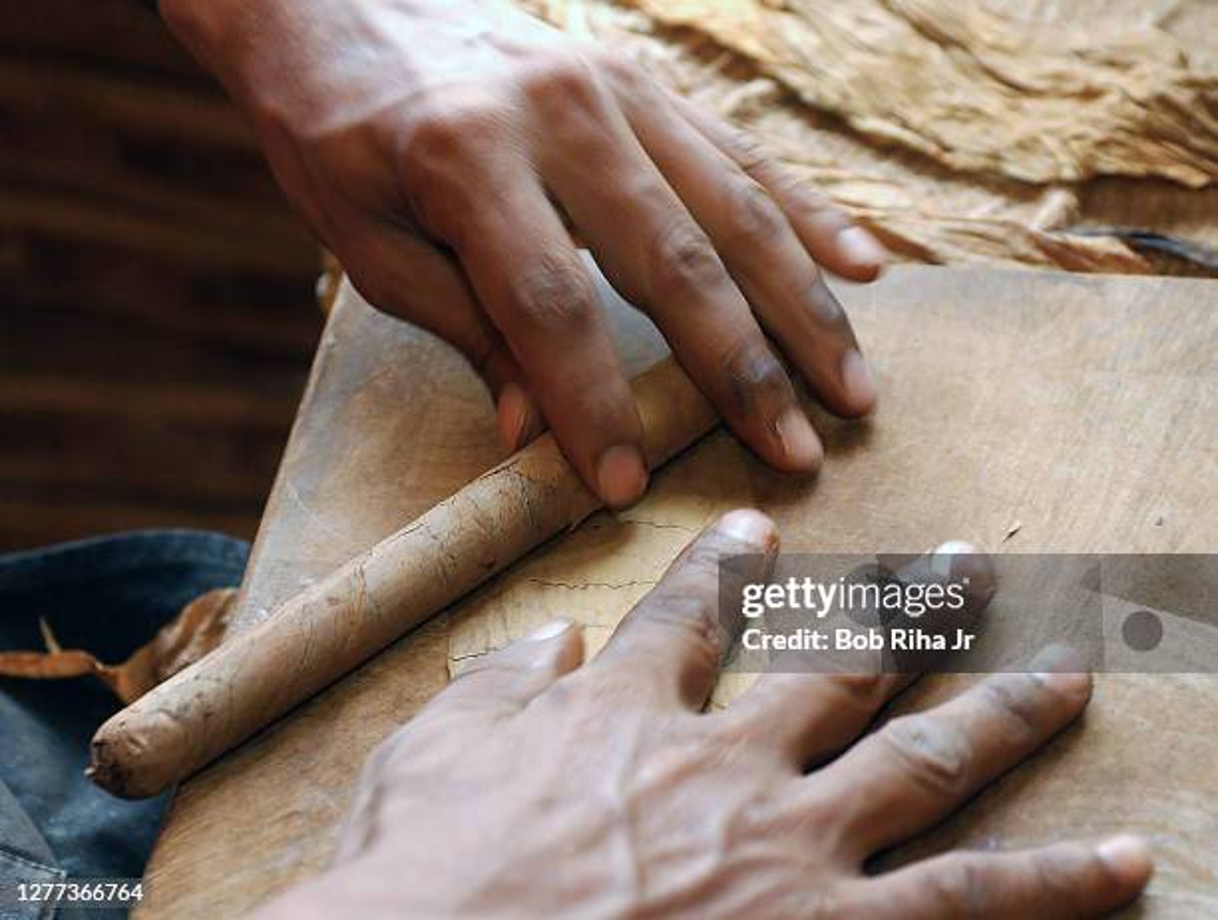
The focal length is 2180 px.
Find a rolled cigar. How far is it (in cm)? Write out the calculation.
Pixel: (375, 604)
Opposite edges: (94, 777), (697, 395)
Apparent size = sqrt((697 - 94)^2 + (777 - 395)^2) = 714 px
True size: about 16.5 cm
Distance = focal length * true size / apparent size = 2180 * 16.5 / 714 = 50.4 cm
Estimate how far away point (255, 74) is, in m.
0.579
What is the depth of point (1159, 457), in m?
0.530
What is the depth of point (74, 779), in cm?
59.1
